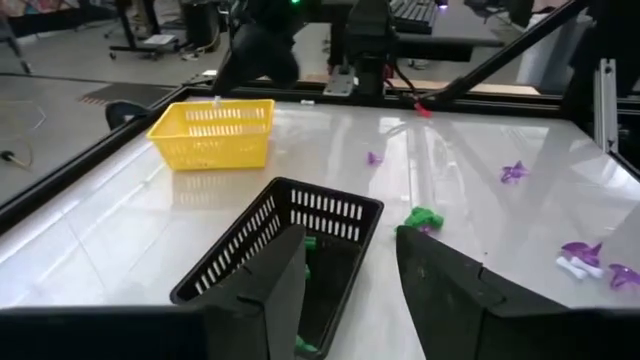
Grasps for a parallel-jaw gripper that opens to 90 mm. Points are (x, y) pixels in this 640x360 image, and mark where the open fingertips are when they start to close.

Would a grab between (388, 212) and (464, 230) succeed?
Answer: Yes

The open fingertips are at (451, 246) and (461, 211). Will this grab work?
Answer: No

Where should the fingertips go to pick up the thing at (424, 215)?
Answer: [[394, 214], [457, 227]]

